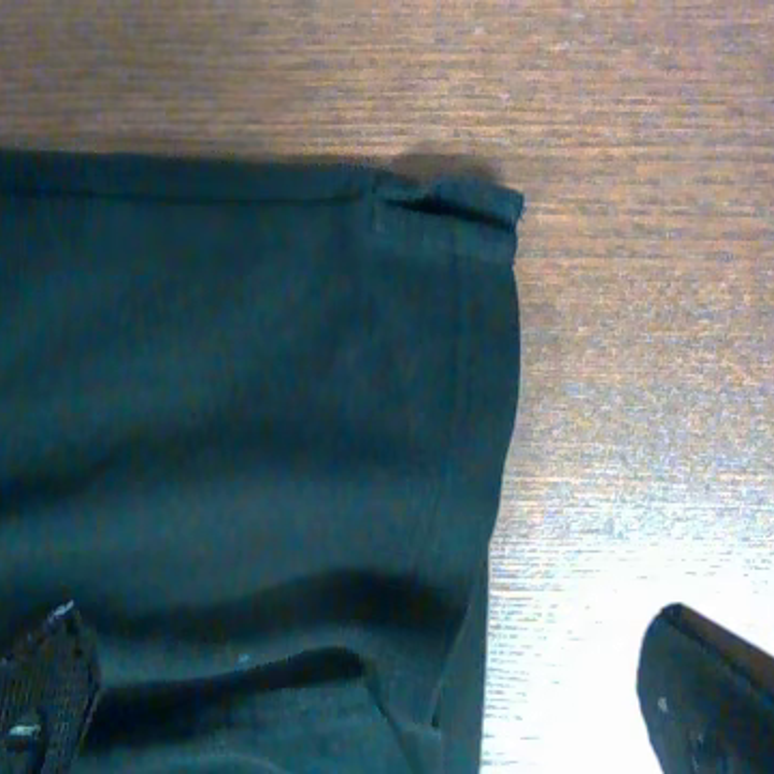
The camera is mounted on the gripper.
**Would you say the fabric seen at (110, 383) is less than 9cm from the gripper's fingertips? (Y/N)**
N.

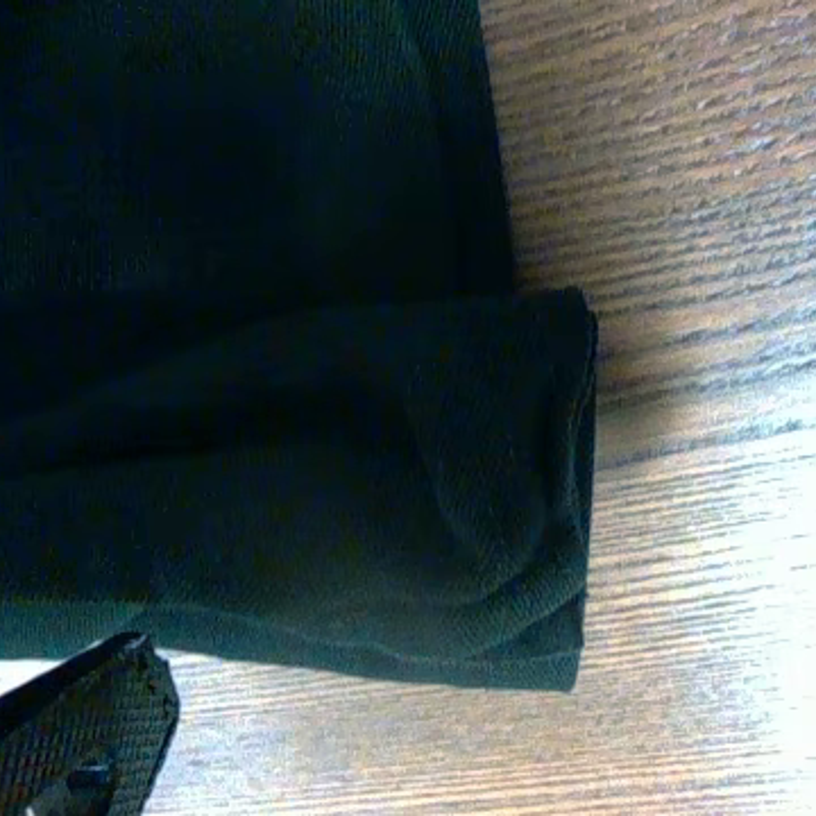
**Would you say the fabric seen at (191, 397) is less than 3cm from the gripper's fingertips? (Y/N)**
N.

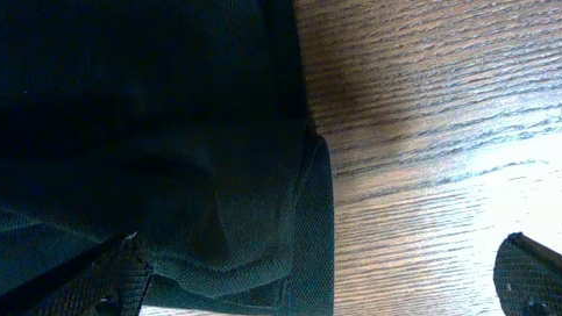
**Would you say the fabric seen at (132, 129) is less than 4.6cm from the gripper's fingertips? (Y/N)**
N.

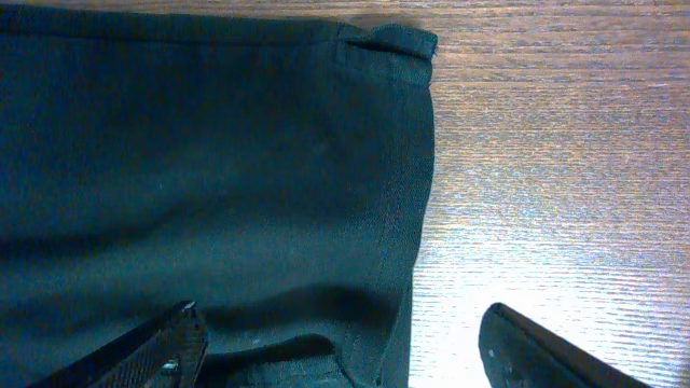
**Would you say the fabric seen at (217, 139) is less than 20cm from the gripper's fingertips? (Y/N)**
Y.

